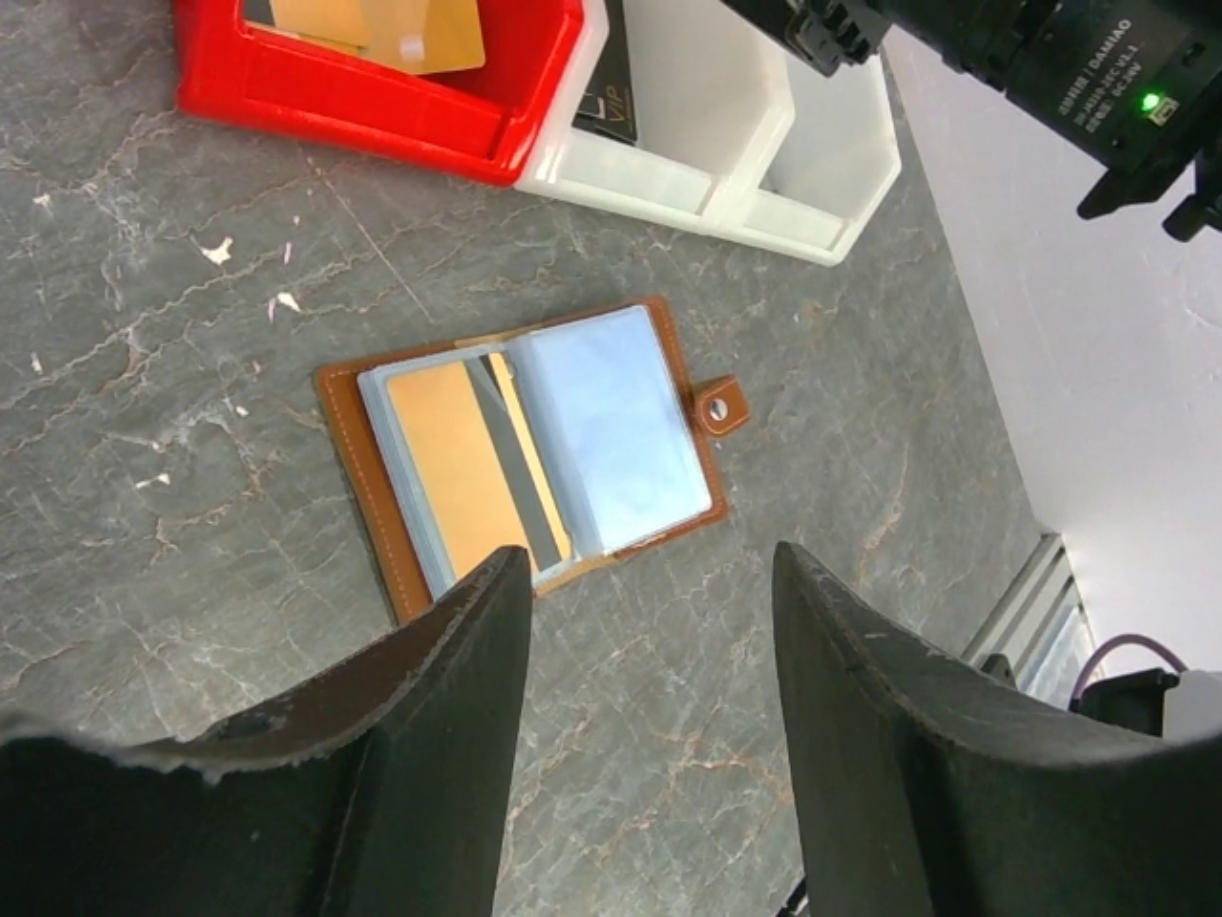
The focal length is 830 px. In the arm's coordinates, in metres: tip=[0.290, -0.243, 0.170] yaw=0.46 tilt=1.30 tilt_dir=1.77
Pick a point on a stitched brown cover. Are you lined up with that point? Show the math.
Stitched brown cover: at (335, 377)
Where the gripper would land, going straight down: (299, 635)
Gap right in the image ≈ -0.001 m
Gap up in the image ≈ 0.085 m
Image right, in the arm's axes = (cos(yaw), sin(yaw)) = (cos(0.46), sin(0.46)) = (0.896, 0.444)
Image up, in the arm's axes = (-sin(yaw), cos(yaw)) = (-0.444, 0.896)
Move = gap right × image right + gap up × image up = -0.001 × (0.896, 0.444) + 0.085 × (-0.444, 0.896) = (-0.039, 0.076) m
Target = tip + move = (0.290, -0.243) + (-0.039, 0.076) = (0.251, -0.167) m
Distance to move = √((-0.039)² + 0.076²) = 0.085 m
Lined up (within 0.02 m)? 0.085 ≥ 0.02, so no
